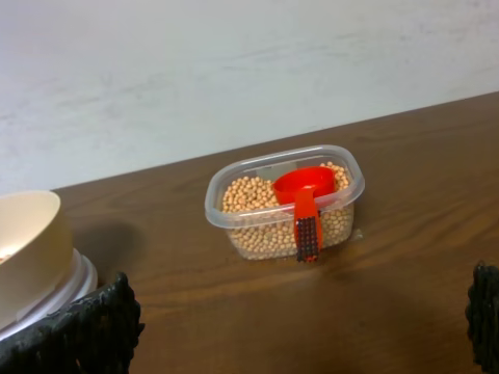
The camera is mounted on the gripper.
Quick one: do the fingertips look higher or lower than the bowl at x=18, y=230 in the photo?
In the photo, the fingertips appear lower than the bowl at x=18, y=230.
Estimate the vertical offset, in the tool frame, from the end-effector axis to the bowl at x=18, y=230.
Move the gripper 12.4cm down.
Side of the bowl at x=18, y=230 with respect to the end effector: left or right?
Easy: left.
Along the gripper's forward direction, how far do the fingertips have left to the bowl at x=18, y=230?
Roughly 23.5cm ahead of the tips.
